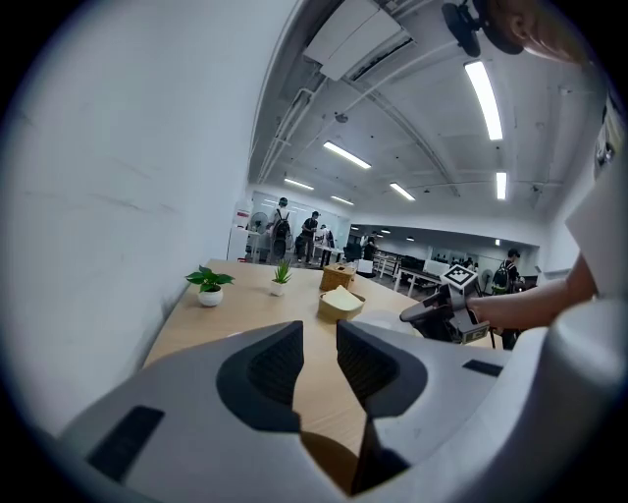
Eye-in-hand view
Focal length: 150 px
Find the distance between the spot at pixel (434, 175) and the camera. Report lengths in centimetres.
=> 329.6
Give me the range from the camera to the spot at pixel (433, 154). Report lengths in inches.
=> 96.7
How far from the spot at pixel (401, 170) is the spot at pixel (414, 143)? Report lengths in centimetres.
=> 112.9
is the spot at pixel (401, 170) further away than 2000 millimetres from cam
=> yes
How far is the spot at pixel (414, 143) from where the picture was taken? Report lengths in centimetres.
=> 256.5
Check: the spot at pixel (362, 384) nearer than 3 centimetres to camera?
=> no
